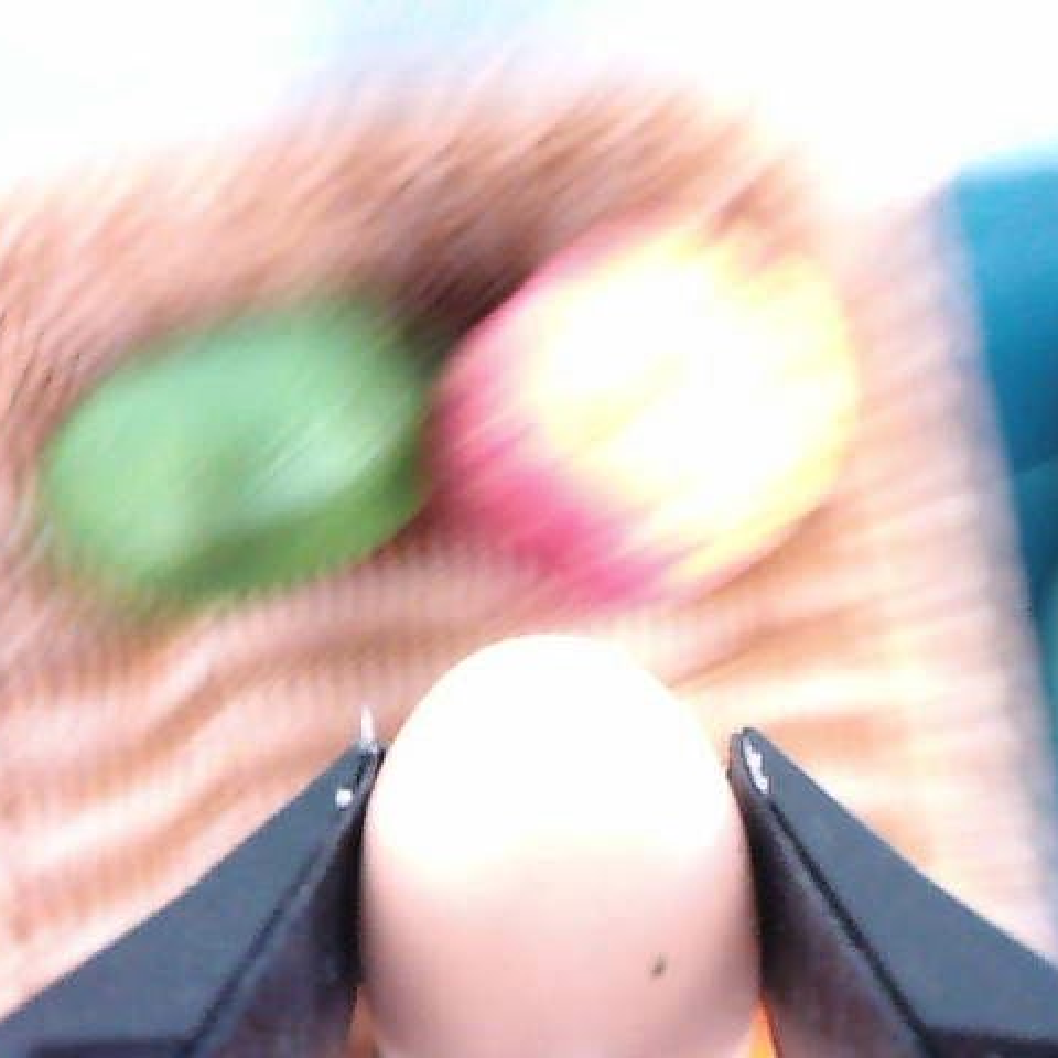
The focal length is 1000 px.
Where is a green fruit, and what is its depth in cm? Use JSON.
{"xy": [241, 461], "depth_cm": 18.9}
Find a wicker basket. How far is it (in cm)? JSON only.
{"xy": [104, 750], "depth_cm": 21.9}
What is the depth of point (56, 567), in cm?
21.4
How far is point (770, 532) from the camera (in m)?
0.20
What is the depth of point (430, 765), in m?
0.10
